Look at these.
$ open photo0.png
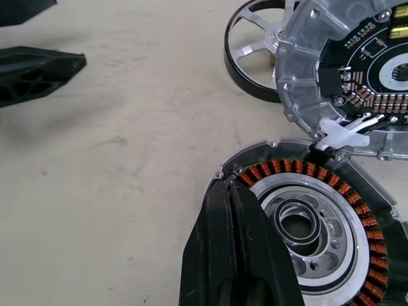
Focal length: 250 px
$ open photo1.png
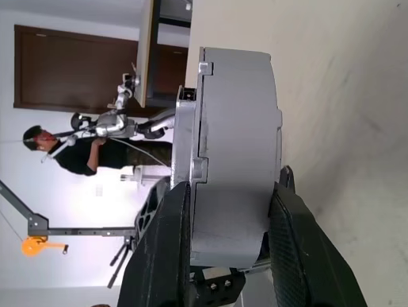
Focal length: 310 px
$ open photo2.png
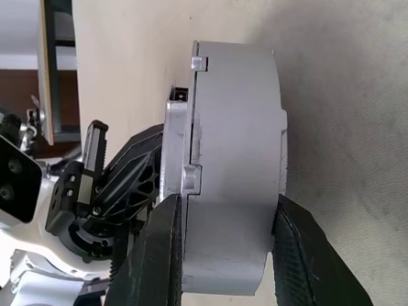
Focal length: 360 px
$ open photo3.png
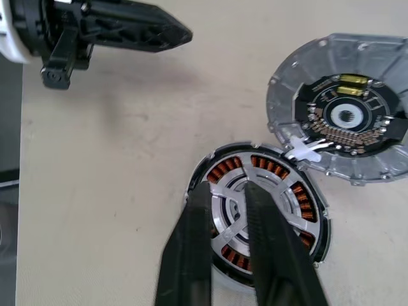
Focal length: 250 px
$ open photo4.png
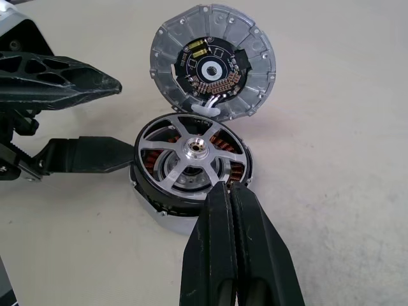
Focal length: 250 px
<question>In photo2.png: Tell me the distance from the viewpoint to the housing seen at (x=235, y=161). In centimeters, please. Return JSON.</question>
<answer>{"result_cm": 9.1}</answer>
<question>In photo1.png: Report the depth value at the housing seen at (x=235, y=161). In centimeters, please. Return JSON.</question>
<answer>{"result_cm": 9.0}</answer>
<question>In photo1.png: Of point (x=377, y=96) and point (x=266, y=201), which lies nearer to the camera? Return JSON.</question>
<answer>{"result": "point (x=266, y=201)"}</answer>
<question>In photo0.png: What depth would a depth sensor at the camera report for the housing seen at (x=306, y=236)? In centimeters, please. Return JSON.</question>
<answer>{"result_cm": 10.4}</answer>
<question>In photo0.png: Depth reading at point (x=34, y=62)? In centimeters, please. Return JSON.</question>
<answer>{"result_cm": 12.9}</answer>
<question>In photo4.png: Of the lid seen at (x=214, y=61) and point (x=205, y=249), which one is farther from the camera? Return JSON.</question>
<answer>{"result": "lid seen at (x=214, y=61)"}</answer>
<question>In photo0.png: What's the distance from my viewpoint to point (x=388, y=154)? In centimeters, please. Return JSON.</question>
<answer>{"result_cm": 10.2}</answer>
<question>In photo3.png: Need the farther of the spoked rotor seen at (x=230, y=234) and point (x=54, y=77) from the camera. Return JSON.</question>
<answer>{"result": "point (x=54, y=77)"}</answer>
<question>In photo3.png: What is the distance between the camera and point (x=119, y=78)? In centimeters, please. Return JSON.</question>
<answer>{"result_cm": 22.5}</answer>
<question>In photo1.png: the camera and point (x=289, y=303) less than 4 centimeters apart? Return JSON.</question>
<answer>{"result": false}</answer>
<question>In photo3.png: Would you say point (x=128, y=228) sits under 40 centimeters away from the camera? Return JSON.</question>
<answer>{"result": true}</answer>
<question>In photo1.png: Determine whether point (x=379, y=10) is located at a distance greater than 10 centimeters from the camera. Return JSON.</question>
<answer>{"result": true}</answer>
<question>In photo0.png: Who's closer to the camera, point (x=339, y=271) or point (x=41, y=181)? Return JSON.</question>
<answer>{"result": "point (x=339, y=271)"}</answer>
